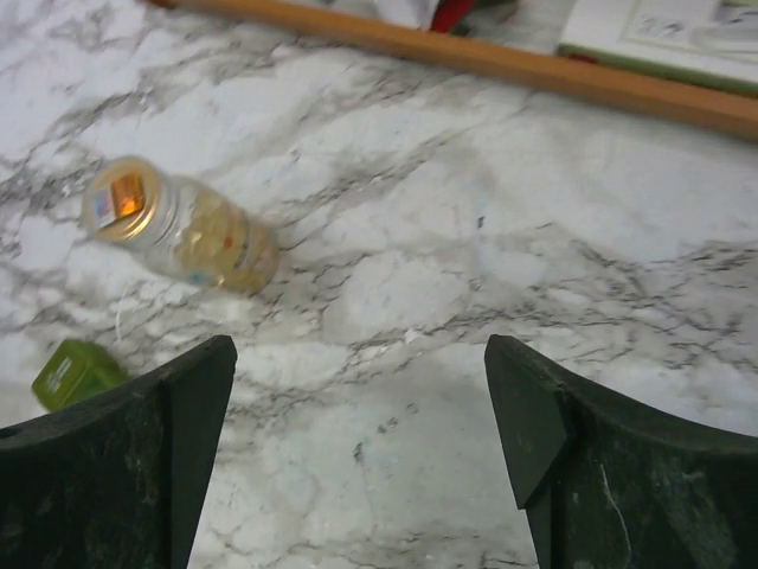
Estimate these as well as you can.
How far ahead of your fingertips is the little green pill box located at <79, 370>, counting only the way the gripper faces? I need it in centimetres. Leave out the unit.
5.5
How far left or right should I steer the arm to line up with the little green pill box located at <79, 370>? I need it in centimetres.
left: 16.7
